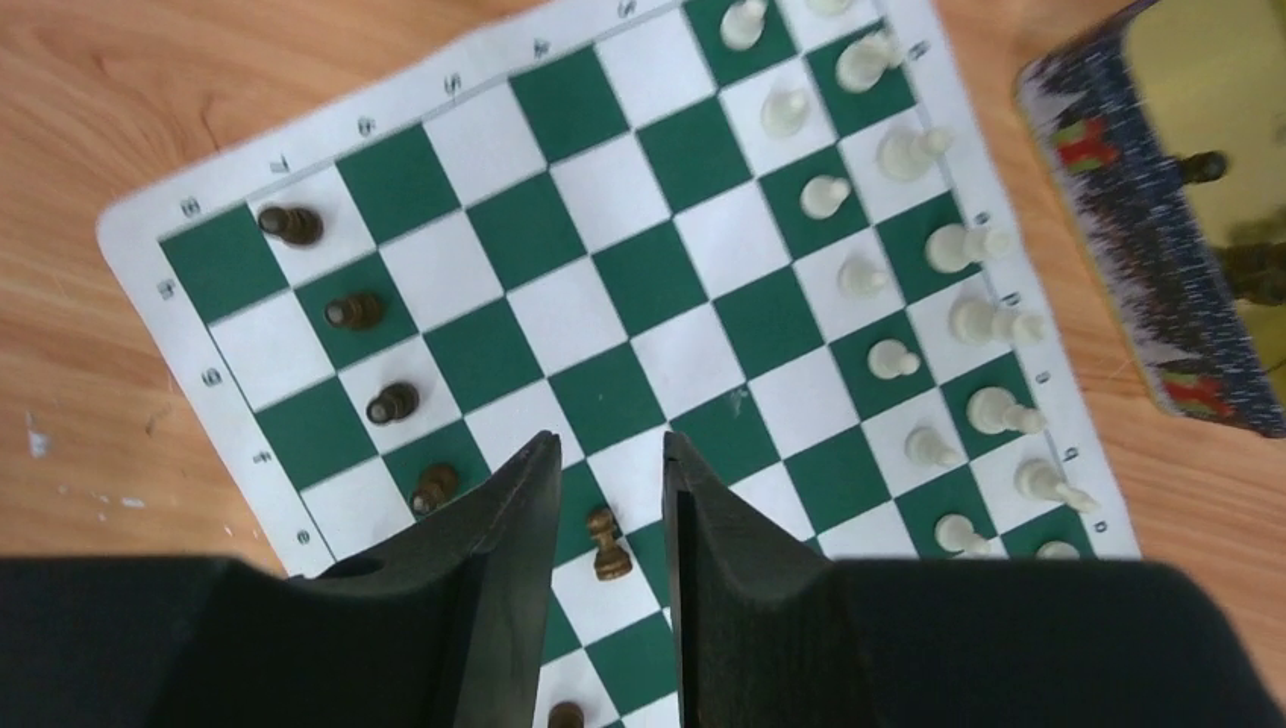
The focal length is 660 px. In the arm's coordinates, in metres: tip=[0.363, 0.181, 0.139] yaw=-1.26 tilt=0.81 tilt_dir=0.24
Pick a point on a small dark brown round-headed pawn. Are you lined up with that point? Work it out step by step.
Small dark brown round-headed pawn: pixel (395, 402)
Where the gripper would land, going straight down: (601, 390)
Offset right in the picture: about -0.076 m
Offset up in the picture: about -0.002 m
Picture right, in the arm's axes = (cos(yaw), sin(yaw)) = (cos(-1.26), sin(-1.26)) = (0.306, -0.952)
Picture up, in the arm's axes = (-sin(yaw), cos(yaw)) = (0.952, 0.306)
Move = offset right * picture right + offset up * picture up = -0.076 * (0.306, -0.952) + (-0.002) * (0.952, 0.306) = (-0.025, 0.072) m
Goal = tip + move = (0.363, 0.181) + (-0.025, 0.072) = (0.338, 0.253) m
Length of the move = sqrt((-0.025)^2 + 0.072^2) = 0.076 m
Lined up (within 0.02 m)? 0.076 >= 0.02, so no
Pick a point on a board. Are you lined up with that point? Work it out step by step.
Board: pixel (551, 185)
Where the gripper would land, going straight down: (601, 390)
Offset right in the picture: about -0.019 m
Offset up in the picture: about 0.082 m
Picture right, in the arm's axes = (cos(yaw), sin(yaw)) = (cos(-1.26), sin(-1.26)) = (0.306, -0.952)
Picture up, in the arm's axes = (-sin(yaw), cos(yaw)) = (0.952, 0.306)
Move = offset right * picture right + offset up * picture up = -0.019 * (0.306, -0.952) + 0.082 * (0.952, 0.306) = (0.072, 0.043) m
Goal = tip + move = (0.363, 0.181) + (0.072, 0.043) = (0.435, 0.224) m
Length of the move = sqrt(0.072^2 + 0.043^2) = 0.084 m
Lined up (within 0.02 m)? 0.084 >= 0.02, so no
